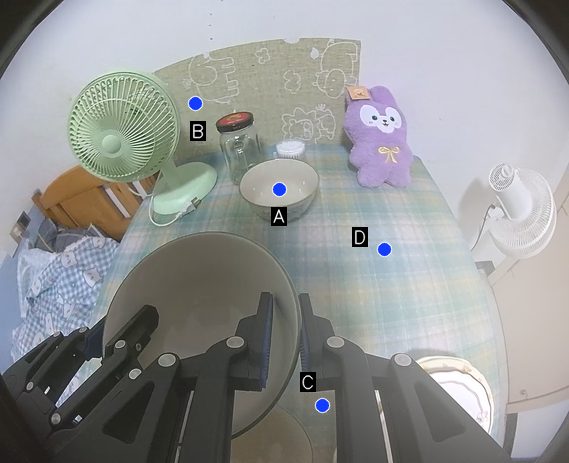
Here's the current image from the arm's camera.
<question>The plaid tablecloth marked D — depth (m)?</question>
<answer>Estimated at 0.317 metres.</answer>
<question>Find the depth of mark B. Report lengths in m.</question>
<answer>0.411 metres or so.</answer>
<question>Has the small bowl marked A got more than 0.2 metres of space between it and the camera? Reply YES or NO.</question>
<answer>YES</answer>
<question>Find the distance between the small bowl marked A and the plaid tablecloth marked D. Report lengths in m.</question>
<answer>Looks like 0.203 metres.</answer>
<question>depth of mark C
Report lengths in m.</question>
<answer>Roughly 0.202 metres from the viewpoint.</answer>
